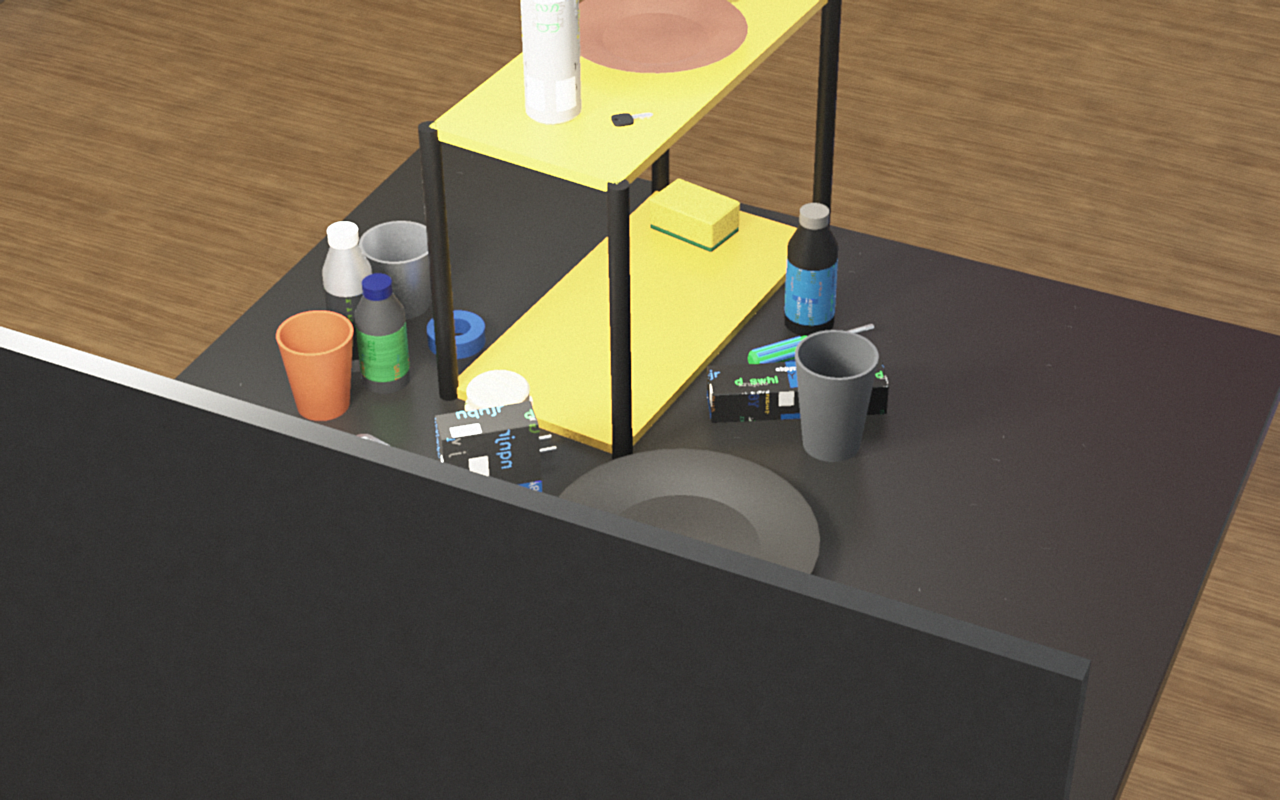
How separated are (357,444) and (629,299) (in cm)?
54.7

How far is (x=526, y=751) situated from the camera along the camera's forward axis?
166.3cm

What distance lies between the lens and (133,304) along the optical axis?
374.4 cm

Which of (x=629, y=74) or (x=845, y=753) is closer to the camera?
(x=845, y=753)

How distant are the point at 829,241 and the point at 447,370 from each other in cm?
41.7

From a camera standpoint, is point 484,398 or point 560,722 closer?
point 560,722

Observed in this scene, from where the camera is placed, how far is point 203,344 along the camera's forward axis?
3.651 metres

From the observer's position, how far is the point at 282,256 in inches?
151.79

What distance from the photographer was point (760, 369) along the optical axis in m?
2.241

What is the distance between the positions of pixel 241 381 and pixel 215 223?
5.610 ft

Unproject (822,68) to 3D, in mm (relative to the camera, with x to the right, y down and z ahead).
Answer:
(193, -351, 2341)

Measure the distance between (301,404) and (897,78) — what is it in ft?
7.720

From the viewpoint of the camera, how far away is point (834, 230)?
8.228 ft

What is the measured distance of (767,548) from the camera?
6.791ft

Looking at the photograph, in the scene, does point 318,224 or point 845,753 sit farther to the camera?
point 318,224

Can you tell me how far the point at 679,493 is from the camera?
213.6 cm

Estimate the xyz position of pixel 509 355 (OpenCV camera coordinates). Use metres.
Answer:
(-0.136, -0.046, 2.305)
